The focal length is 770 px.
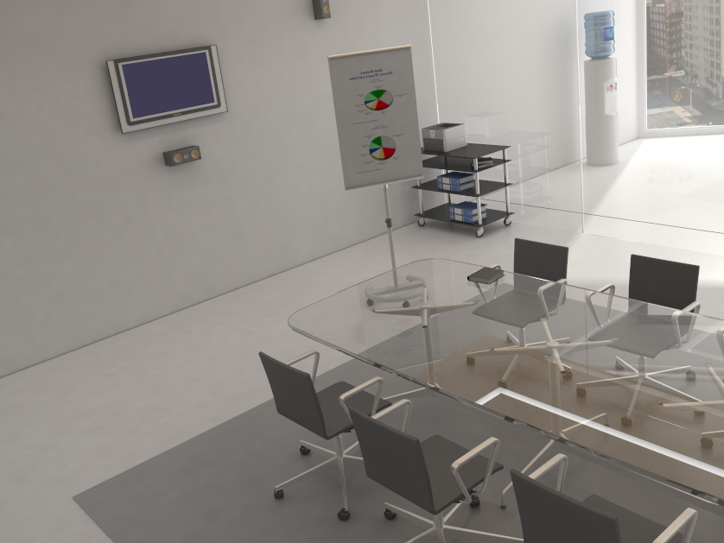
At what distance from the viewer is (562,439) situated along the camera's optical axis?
3049 millimetres

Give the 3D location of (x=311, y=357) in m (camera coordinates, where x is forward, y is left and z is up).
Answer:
(5.70, 0.37, -0.64)

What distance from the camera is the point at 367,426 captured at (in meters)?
3.25

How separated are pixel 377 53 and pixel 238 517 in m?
3.58

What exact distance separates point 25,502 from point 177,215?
3.02 m

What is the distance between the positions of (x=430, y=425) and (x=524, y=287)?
1001 mm

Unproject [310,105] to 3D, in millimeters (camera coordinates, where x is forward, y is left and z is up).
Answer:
(7496, 505, 1632)

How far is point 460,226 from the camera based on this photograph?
27.4 feet

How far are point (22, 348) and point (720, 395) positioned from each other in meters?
5.11

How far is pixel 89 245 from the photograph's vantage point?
6.31 metres

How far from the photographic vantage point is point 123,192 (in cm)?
642

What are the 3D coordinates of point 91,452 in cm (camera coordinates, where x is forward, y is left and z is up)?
(481, 168, -113)

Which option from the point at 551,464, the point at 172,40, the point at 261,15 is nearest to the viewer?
the point at 551,464

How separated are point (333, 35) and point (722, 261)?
417cm

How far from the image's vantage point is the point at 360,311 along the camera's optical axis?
178 inches

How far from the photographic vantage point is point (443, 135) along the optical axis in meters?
7.96

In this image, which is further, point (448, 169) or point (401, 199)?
point (401, 199)

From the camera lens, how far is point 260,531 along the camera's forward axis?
153 inches

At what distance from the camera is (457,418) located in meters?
4.65

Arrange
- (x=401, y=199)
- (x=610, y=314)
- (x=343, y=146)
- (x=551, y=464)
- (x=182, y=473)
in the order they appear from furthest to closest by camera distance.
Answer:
1. (x=401, y=199)
2. (x=343, y=146)
3. (x=182, y=473)
4. (x=610, y=314)
5. (x=551, y=464)

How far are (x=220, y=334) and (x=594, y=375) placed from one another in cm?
361

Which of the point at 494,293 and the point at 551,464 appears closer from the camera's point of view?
the point at 551,464

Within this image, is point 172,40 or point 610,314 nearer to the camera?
point 610,314
